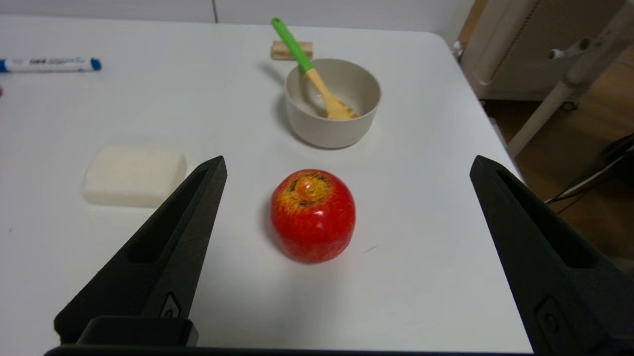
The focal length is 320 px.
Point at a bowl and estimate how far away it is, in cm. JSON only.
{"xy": [330, 133], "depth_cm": 36.1}
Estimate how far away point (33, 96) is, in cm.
40.3
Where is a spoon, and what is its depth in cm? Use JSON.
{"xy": [311, 74], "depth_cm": 39.2}
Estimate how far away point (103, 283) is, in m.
0.071
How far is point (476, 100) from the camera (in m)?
0.486
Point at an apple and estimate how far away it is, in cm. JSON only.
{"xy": [312, 214], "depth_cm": 25.6}
